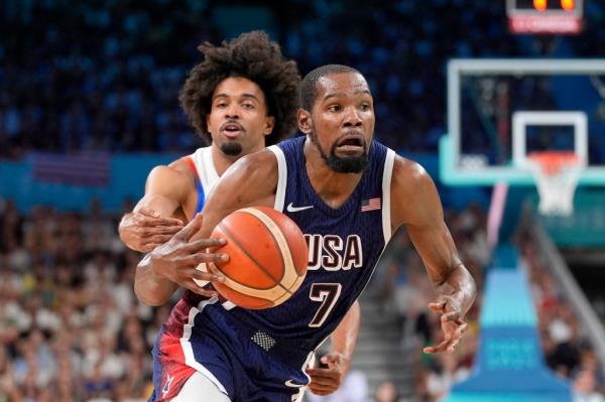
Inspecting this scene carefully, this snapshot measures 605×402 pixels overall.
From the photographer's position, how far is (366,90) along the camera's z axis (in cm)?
854

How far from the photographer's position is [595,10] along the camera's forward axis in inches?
1561

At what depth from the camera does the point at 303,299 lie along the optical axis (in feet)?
29.1

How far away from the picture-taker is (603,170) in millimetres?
22609

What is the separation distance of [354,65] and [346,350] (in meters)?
26.8

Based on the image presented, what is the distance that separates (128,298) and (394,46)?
11665 mm

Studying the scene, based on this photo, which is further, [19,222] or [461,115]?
[19,222]

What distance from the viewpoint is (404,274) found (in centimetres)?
3041

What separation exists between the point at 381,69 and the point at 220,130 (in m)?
25.6

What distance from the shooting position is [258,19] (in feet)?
141

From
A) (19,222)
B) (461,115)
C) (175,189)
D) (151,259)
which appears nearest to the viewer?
(151,259)

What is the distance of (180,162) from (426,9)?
29.3 meters

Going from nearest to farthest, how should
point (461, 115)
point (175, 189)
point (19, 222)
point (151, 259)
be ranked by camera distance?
point (151, 259)
point (175, 189)
point (461, 115)
point (19, 222)

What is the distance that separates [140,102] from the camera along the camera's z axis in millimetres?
33750

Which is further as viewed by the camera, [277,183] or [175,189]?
[175,189]

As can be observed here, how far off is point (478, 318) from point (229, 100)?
58.0ft

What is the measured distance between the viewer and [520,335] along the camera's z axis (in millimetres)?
23406

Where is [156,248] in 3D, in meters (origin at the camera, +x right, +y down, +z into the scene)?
(-0.54, 0.18, 8.07)

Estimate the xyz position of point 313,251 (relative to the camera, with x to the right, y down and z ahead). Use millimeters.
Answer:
(42, 202, 8734)

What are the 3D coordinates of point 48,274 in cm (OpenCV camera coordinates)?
(-332, 96, 2850)

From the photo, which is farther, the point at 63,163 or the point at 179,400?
the point at 63,163

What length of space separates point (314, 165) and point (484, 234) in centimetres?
2183

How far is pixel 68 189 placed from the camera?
101ft
